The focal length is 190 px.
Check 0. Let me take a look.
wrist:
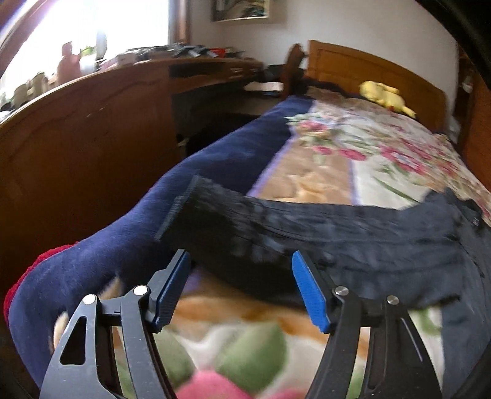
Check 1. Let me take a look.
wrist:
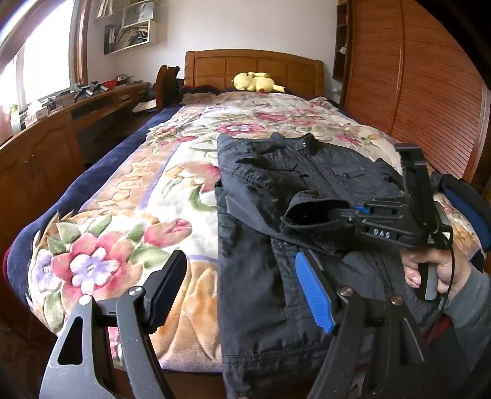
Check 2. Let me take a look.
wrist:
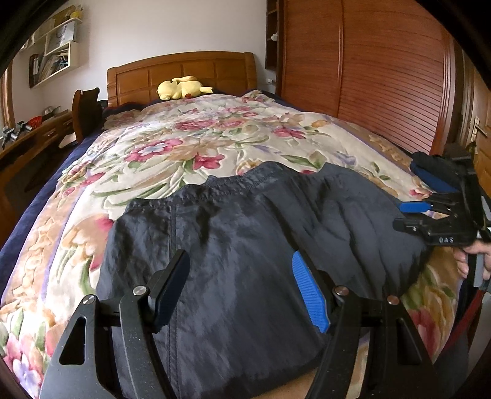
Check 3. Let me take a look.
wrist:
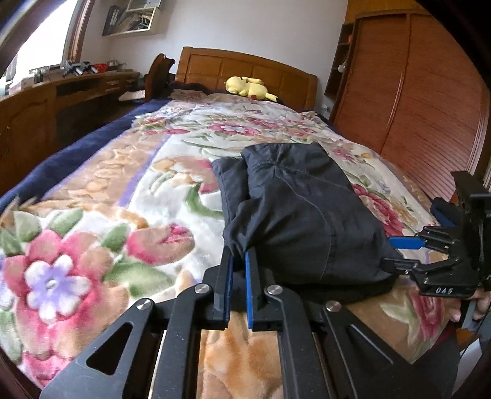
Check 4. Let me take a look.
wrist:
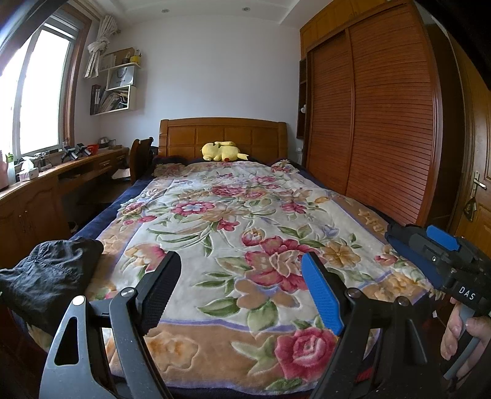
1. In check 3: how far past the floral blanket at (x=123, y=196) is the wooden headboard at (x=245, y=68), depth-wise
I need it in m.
1.173 m behind.
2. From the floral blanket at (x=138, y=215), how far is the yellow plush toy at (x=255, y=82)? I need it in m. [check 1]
That's roughly 1.577 m.
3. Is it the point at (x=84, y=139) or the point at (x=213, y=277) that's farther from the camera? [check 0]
Looks like the point at (x=84, y=139).
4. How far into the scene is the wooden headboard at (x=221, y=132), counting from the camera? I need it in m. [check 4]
Roughly 1.874 m.
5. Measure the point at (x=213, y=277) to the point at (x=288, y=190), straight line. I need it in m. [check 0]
Around 0.160 m, point to point.
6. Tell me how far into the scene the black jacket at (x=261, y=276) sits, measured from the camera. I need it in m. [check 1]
0.206 m or so.
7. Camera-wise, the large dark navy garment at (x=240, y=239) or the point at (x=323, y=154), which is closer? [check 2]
The large dark navy garment at (x=240, y=239), I think.
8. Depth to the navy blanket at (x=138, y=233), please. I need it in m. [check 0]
0.151 m, roughly.
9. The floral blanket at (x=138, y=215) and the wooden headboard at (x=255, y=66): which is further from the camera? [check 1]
Probably the wooden headboard.
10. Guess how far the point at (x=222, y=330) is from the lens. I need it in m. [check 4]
That's 0.312 m.
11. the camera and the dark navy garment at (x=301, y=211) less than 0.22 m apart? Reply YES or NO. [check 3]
YES.
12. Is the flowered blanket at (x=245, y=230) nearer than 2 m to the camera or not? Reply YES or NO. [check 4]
YES.
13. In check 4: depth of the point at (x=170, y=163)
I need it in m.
Approximately 1.627 m.
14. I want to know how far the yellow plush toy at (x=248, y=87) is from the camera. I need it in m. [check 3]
The camera is 1.389 m from the yellow plush toy at (x=248, y=87).
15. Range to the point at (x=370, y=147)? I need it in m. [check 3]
Maybe 1.119 m.
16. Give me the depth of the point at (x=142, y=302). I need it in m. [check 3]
0.066 m or so.
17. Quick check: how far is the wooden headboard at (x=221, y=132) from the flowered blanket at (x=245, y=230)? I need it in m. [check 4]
1.462 m or so.
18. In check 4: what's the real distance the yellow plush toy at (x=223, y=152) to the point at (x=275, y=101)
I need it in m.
roughly 0.863 m
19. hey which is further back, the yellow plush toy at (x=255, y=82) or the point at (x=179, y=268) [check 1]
It would be the yellow plush toy at (x=255, y=82).
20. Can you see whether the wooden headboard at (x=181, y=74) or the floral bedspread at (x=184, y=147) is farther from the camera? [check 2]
Probably the wooden headboard.
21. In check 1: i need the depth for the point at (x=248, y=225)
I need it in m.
Estimated at 0.291 m.
